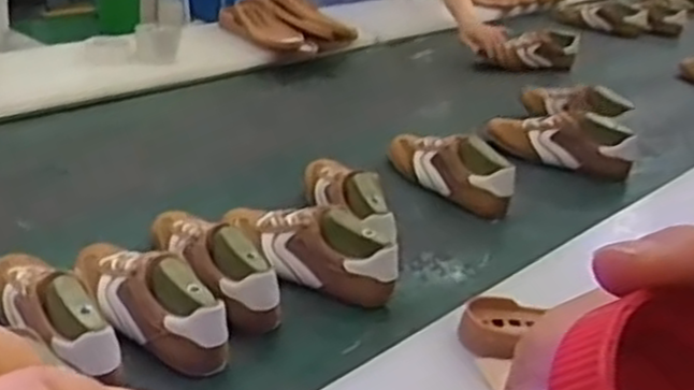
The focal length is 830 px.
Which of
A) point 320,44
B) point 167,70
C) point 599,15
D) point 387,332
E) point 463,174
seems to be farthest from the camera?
point 599,15

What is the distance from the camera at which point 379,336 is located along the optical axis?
0.97 metres

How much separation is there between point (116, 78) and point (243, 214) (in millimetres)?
726

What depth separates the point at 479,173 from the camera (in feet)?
4.41

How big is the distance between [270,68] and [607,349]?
1.80 m

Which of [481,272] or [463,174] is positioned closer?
[481,272]

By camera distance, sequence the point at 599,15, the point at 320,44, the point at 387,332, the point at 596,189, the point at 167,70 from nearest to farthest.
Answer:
the point at 387,332
the point at 596,189
the point at 167,70
the point at 320,44
the point at 599,15

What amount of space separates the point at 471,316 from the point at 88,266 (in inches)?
18.16

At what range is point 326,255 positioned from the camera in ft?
3.42

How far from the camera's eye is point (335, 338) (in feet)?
3.27

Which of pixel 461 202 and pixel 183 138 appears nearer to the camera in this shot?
pixel 461 202

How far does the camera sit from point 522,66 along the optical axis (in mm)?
2225

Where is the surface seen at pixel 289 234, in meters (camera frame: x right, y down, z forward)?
(-0.075, 0.052, 1.076)

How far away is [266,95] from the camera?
1896mm

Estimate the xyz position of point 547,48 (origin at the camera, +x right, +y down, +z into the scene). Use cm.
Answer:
(52.2, -38.1, 223.1)

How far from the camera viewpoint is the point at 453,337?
2.854 feet

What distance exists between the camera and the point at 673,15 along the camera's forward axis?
2719 mm

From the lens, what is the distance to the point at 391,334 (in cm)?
97.0

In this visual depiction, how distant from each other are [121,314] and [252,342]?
15.8 centimetres

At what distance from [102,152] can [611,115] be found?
93.8 cm

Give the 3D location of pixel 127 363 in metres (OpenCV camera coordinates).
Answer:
(-0.229, 0.176, 0.849)

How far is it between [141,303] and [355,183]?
0.38 meters

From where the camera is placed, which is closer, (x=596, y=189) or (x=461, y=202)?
(x=461, y=202)
